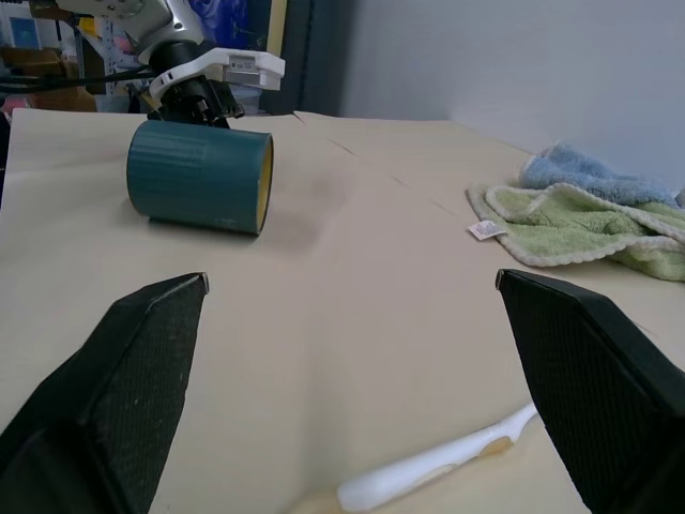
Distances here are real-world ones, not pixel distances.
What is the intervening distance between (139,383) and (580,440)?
7.3 centimetres

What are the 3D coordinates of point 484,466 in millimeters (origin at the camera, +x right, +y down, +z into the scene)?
(65, 93, 184)

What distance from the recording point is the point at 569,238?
397 mm

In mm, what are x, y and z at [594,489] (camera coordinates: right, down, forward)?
(41, 37, 66)

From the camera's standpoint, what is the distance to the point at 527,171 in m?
0.546

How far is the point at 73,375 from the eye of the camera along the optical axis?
5.8 centimetres

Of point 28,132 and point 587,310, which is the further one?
point 28,132

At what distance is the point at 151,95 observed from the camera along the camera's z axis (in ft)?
1.162

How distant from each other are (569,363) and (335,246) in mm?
277

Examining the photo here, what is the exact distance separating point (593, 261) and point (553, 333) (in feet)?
1.240

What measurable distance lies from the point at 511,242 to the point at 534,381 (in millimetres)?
334

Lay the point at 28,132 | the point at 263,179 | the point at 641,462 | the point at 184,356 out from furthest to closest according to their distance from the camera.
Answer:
1. the point at 28,132
2. the point at 263,179
3. the point at 184,356
4. the point at 641,462

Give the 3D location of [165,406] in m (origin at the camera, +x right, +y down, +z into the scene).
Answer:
(-0.030, 0.027, 0.074)

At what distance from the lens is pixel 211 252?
0.315 meters

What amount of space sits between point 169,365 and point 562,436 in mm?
72

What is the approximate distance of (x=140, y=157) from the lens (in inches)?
11.38

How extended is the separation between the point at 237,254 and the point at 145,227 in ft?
0.268

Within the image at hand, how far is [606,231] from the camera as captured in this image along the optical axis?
42.5cm

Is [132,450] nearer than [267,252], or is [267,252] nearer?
[132,450]

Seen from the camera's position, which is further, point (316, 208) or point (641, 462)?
point (316, 208)

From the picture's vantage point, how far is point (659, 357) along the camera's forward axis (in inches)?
2.43

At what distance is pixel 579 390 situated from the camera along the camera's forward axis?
7.0cm

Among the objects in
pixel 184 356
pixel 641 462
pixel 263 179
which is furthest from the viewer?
pixel 263 179
